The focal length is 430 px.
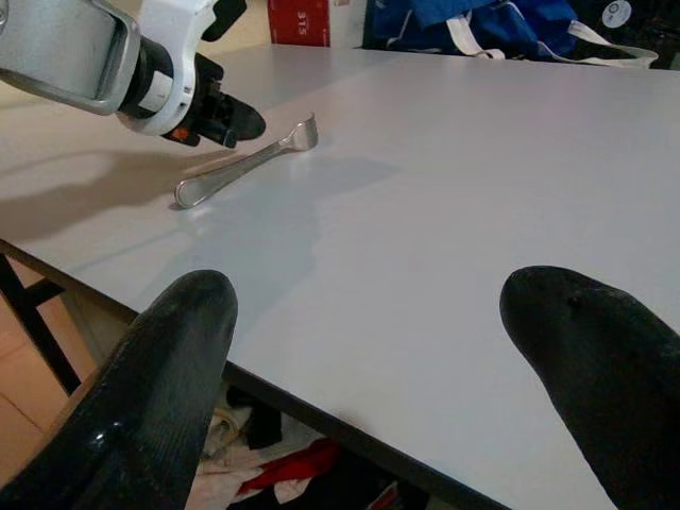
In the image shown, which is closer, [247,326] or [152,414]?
[152,414]

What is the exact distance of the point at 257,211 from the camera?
30.9cm

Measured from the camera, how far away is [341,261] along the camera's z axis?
254 mm

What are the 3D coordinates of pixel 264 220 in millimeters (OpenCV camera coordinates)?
(-54, -22, 299)

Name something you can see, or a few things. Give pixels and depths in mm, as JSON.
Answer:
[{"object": "fork", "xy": [245, 160], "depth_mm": 360}]

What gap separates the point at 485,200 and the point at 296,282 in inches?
5.85

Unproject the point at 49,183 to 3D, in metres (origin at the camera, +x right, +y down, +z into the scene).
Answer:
(-0.253, -0.060, 0.367)

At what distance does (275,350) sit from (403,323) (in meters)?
0.063

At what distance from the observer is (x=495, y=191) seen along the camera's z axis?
311mm

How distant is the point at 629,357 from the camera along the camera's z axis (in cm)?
6.6

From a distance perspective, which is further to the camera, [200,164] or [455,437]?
[200,164]

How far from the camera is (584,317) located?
0.077 meters

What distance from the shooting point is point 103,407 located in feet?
0.187

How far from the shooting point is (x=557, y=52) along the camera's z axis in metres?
0.776

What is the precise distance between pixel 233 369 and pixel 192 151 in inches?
10.67

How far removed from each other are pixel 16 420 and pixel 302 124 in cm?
109.2

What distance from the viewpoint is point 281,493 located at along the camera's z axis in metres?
0.639

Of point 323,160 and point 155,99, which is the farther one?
point 323,160
